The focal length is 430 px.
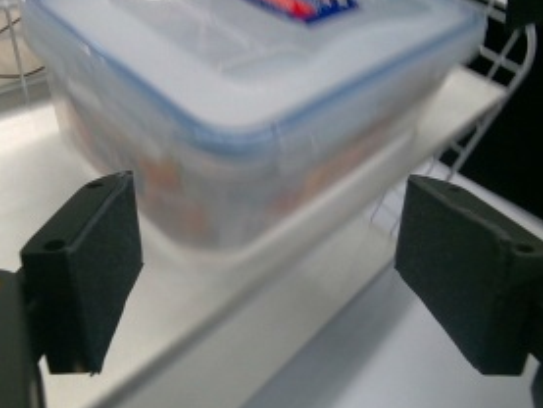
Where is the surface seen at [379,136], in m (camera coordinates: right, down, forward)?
(0.051, -0.032, 0.209)

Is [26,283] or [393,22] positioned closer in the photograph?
[26,283]

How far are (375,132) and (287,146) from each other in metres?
0.08

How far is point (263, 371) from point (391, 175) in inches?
7.55

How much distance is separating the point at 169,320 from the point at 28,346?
0.297ft

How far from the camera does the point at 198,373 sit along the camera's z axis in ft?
1.04

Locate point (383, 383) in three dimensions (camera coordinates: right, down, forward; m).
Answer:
(0.094, 0.151, 0.361)

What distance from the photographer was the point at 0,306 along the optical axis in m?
0.06

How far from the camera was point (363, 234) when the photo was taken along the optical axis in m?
0.45

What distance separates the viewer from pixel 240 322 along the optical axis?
1.164 feet

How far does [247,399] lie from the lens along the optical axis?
31.4cm

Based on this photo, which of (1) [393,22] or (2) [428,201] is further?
(1) [393,22]

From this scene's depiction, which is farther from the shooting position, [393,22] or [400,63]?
[393,22]

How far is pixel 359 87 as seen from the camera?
15.5cm

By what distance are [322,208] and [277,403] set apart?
20.4 centimetres

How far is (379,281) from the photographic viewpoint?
0.43 meters

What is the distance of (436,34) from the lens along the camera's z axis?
0.645ft
